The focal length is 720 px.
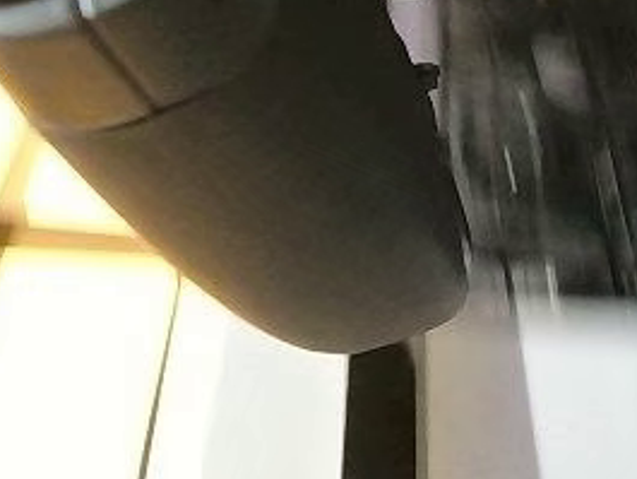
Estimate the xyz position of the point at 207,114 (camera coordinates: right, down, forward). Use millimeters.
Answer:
(-9, -11, 63)

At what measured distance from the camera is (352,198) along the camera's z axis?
3.19 inches

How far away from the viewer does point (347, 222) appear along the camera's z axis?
0.08 metres

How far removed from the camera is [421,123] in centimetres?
8.8

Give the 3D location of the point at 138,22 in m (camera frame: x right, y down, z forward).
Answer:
(-0.013, -0.016, 0.055)

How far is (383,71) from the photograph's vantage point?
0.08 metres

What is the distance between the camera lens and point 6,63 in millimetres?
61

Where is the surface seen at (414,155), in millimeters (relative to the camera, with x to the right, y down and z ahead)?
(12, -10, 88)

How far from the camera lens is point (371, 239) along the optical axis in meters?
0.09

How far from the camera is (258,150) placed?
6.9 cm

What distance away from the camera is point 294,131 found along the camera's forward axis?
69 mm

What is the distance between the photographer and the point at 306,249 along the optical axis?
0.277 ft
